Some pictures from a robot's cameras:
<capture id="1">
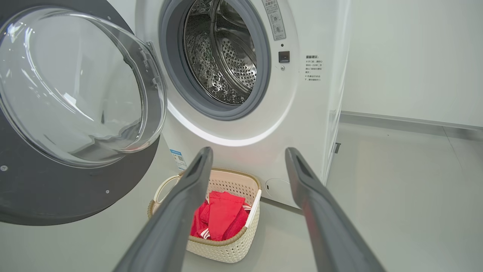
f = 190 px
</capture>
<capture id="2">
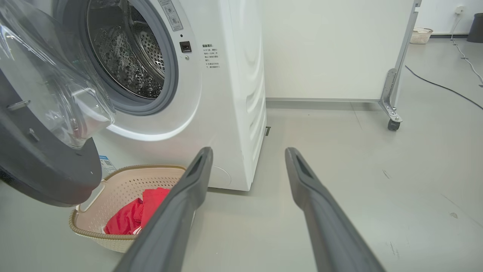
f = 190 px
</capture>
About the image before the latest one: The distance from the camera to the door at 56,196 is 11 inches.
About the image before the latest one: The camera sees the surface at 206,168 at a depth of 4 inches.
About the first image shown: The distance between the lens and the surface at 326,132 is 15 inches.
